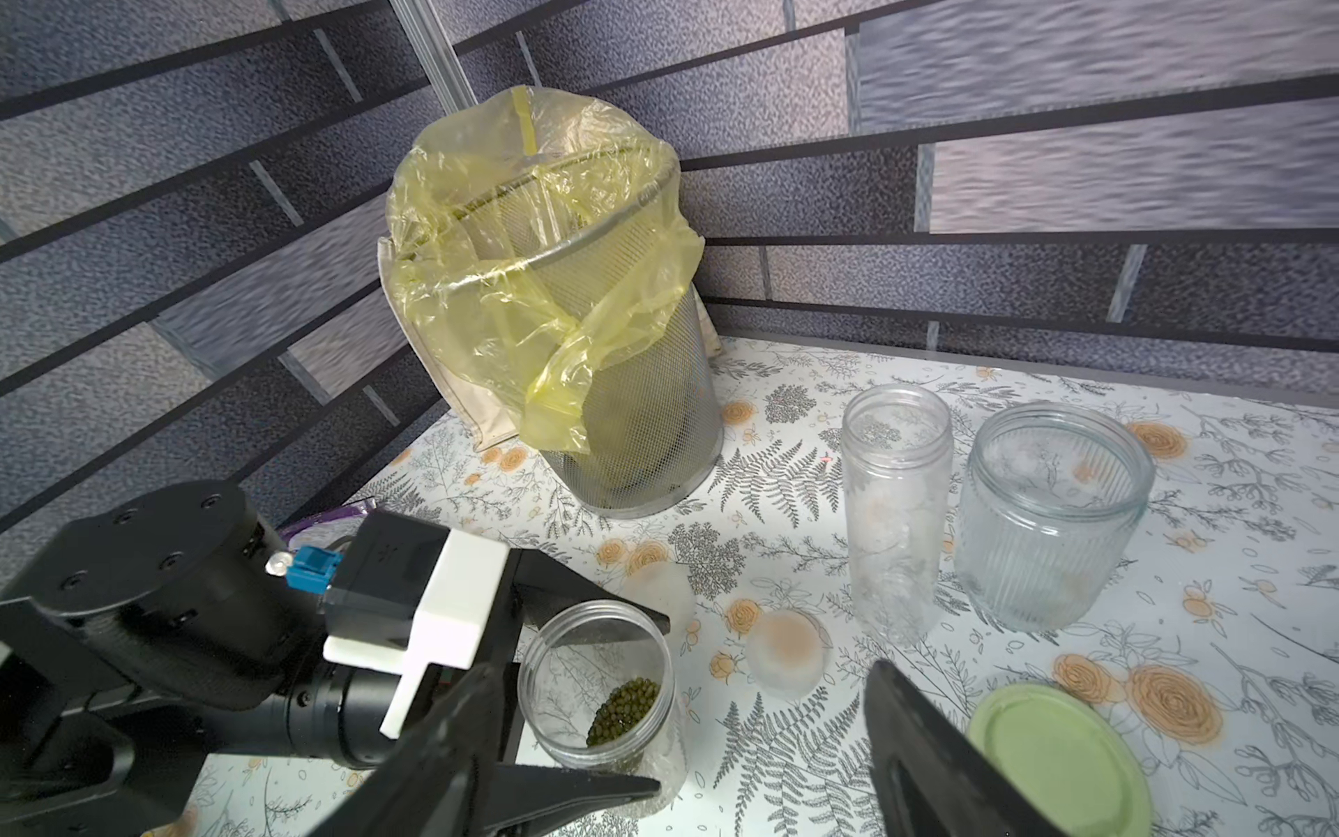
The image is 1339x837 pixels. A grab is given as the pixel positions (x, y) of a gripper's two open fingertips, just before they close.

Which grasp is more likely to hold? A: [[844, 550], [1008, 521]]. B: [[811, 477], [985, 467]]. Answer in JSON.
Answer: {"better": "B", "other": "misses"}

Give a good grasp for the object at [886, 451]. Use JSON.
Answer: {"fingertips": [[823, 460], [973, 470]]}

